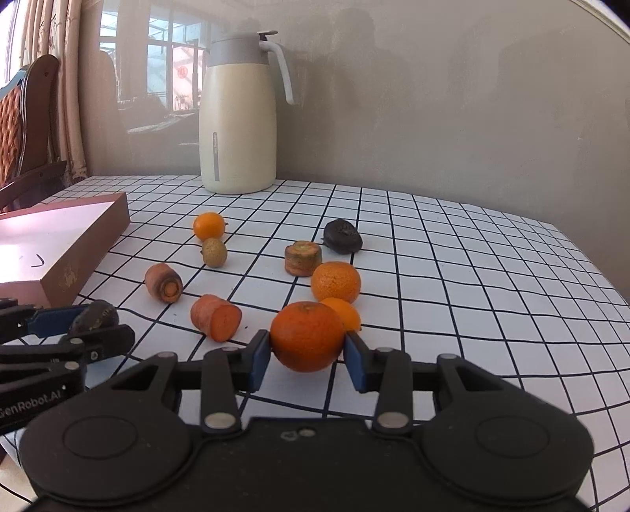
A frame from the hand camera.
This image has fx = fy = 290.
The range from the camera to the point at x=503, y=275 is 29.1 centimeters.
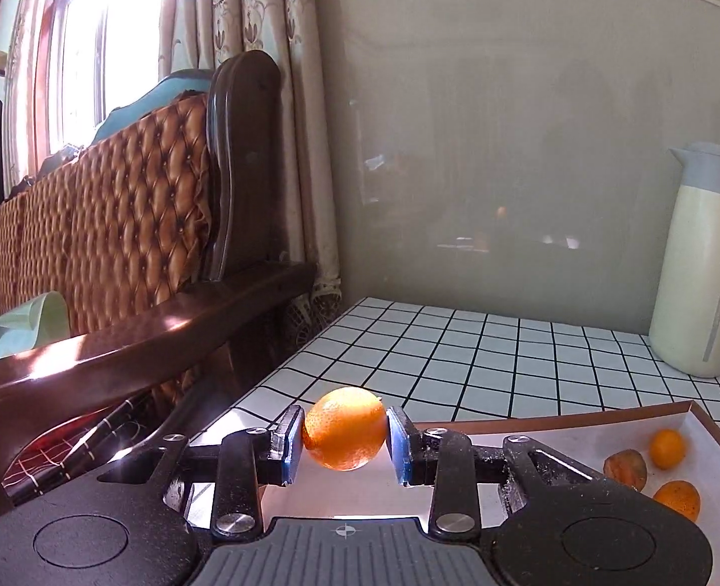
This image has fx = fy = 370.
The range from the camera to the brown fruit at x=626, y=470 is 18.4 centimeters.
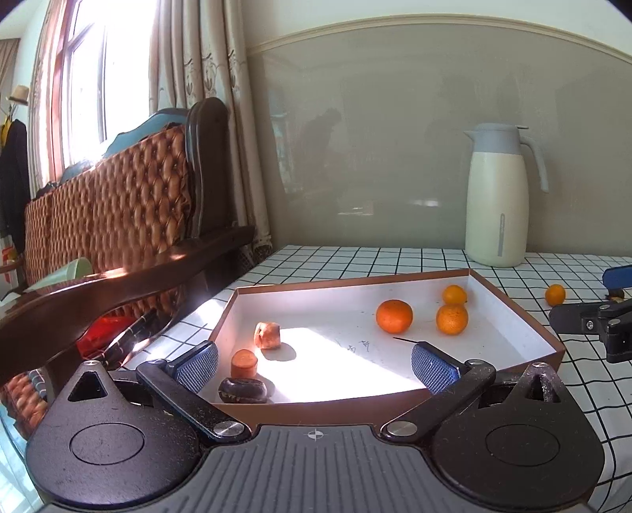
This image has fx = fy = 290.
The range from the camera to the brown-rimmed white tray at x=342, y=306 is 39.6 centimeters.
